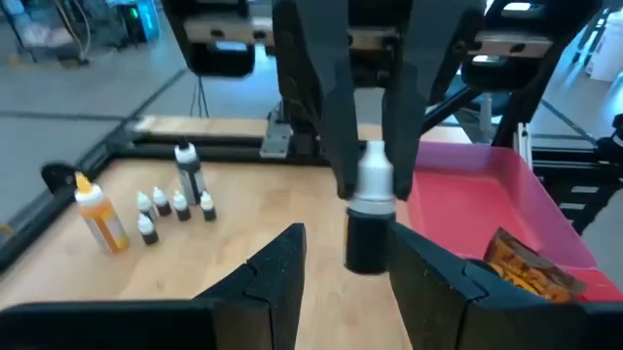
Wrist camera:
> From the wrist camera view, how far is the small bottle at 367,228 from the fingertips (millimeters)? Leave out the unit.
9
